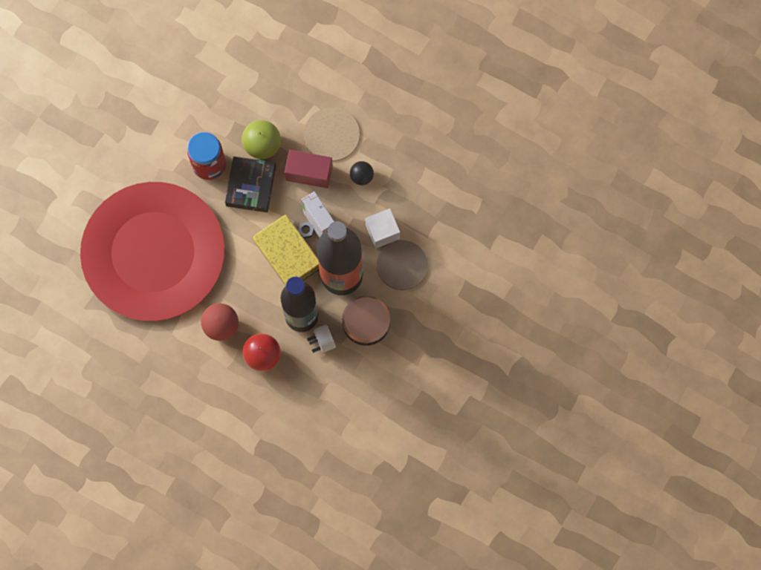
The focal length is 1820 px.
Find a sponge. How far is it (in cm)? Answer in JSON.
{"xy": [287, 250], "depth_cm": 324.5}
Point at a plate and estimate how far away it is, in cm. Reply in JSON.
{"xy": [151, 251], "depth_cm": 327.7}
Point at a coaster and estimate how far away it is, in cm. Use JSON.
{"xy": [402, 265], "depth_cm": 326.9}
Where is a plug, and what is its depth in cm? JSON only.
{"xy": [322, 339], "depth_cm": 319.8}
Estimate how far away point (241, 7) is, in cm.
339.2
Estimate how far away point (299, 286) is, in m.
3.027
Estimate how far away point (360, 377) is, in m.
3.225
